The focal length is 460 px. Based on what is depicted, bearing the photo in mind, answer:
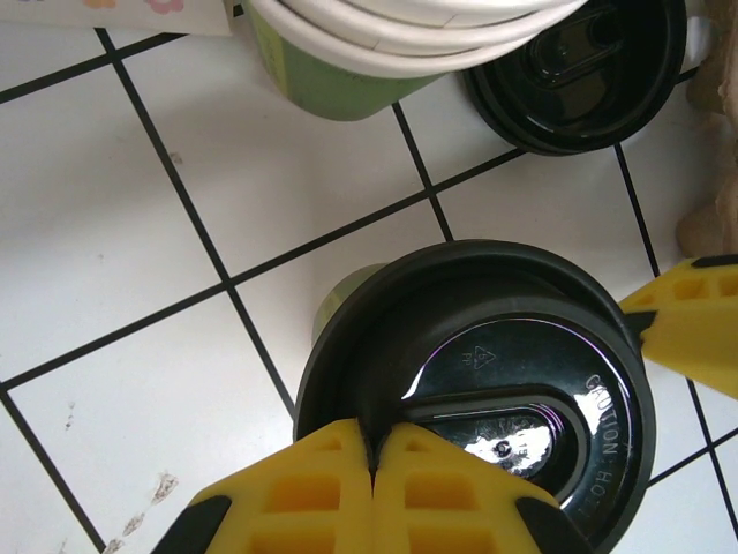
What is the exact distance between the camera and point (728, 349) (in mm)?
156

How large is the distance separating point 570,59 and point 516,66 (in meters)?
0.029

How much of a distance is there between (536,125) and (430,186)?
0.051m

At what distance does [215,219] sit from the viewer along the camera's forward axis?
193mm

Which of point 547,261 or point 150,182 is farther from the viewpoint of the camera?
point 150,182

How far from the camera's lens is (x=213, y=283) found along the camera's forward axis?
0.641 ft

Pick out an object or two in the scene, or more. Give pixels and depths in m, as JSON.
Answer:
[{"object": "loose black lid", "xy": [582, 64], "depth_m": 0.198}]

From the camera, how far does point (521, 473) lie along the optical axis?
10.1 cm

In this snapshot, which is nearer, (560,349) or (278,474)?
(278,474)

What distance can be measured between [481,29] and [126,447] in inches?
8.13

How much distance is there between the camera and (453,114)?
20.8cm

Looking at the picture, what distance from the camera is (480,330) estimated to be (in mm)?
91

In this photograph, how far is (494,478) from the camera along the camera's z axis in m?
0.069

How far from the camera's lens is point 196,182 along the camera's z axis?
0.621 ft

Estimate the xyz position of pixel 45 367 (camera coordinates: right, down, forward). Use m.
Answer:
(-0.132, 0.036, 0.186)

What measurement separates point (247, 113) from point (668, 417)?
0.270 m

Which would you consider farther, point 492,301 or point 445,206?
point 445,206

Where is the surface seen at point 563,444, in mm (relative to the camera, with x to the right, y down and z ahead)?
(43, 37, 100)
